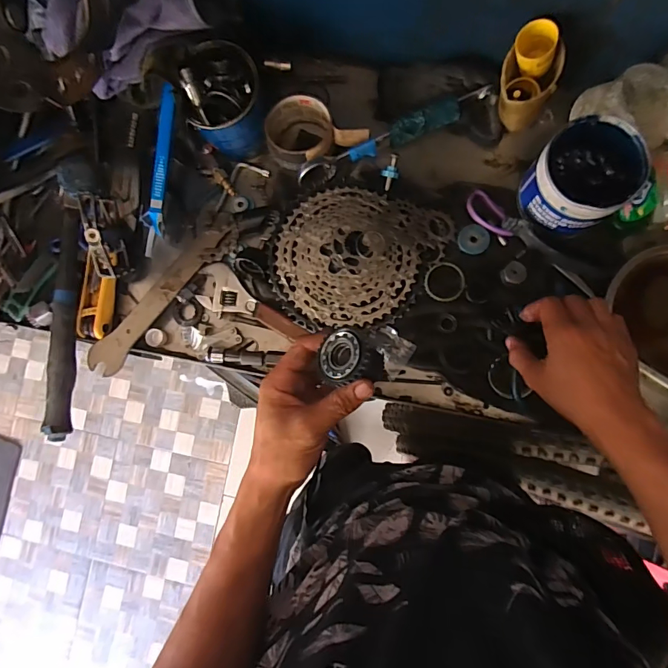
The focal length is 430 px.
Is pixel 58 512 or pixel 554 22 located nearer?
pixel 554 22

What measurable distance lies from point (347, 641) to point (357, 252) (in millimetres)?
380

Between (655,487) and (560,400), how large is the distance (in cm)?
9.7

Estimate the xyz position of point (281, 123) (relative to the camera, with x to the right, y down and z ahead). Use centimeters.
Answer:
(-6.9, -27.3, 55.8)

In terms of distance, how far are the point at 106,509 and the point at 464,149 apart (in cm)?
152.5

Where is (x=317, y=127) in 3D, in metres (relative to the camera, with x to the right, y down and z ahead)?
(-0.022, -0.279, 0.579)

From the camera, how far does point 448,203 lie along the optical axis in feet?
1.775

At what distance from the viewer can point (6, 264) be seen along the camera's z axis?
561 millimetres

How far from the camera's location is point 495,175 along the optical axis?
0.544 meters

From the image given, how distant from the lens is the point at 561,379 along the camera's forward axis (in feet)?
1.325

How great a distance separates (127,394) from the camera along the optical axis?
1.455 m

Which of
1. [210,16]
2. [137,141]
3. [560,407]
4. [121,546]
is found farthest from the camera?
[121,546]

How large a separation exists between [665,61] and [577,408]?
37.8 cm

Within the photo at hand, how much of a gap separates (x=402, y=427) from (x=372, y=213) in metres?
0.502

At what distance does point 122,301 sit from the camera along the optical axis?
1.912 ft

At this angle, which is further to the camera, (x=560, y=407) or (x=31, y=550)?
(x=31, y=550)

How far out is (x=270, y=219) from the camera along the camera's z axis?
1.821ft

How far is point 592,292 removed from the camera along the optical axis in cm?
49.6

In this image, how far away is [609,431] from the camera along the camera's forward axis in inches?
14.83

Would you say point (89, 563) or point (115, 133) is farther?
point (89, 563)

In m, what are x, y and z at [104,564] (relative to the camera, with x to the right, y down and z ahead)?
(-0.756, 0.759, 1.430)

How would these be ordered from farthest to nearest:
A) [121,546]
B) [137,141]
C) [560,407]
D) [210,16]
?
1. [121,546]
2. [137,141]
3. [210,16]
4. [560,407]

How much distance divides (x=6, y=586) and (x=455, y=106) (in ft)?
6.271
